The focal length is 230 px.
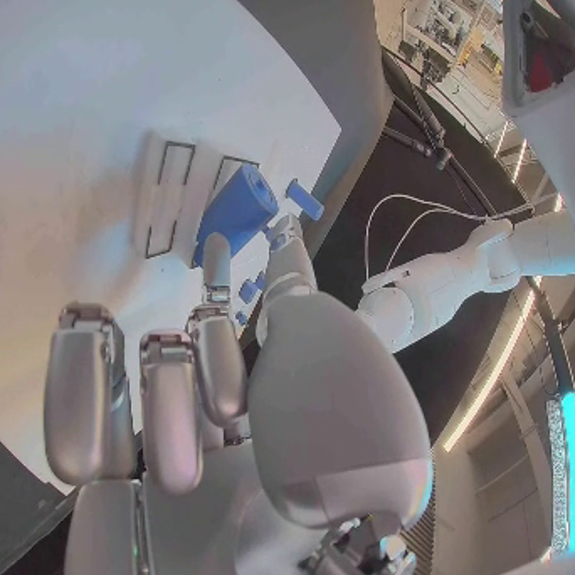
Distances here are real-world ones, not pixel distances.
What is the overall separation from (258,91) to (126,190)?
0.324ft

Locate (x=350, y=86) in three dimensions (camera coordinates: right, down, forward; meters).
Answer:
(0.086, -0.207, 0.249)

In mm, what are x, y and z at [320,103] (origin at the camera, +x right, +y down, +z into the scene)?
(38, -154, 211)

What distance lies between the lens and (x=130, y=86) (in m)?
0.07

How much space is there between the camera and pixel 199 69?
89 millimetres

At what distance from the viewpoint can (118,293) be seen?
11.8 centimetres

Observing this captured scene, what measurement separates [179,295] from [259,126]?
0.13m

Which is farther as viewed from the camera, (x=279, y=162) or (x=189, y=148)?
(x=279, y=162)

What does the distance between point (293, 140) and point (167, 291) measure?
162mm

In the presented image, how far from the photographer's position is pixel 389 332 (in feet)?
1.12

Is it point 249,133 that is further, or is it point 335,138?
point 335,138

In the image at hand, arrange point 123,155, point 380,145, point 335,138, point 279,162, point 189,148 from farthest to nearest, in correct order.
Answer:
point 380,145
point 335,138
point 279,162
point 189,148
point 123,155

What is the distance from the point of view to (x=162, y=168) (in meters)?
0.10

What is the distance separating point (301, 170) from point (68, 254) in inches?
9.58

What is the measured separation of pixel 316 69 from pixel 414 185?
1.909ft

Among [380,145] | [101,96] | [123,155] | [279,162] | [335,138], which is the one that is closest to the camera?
[101,96]

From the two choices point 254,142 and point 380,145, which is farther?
point 380,145

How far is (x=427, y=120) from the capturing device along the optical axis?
52.5 cm

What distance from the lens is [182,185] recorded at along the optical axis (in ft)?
0.36

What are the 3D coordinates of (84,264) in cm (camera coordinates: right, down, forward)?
(-10.3, -1.2, 8.6)

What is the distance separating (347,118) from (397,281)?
222mm

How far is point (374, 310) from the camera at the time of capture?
35.2cm

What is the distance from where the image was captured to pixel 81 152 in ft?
0.20
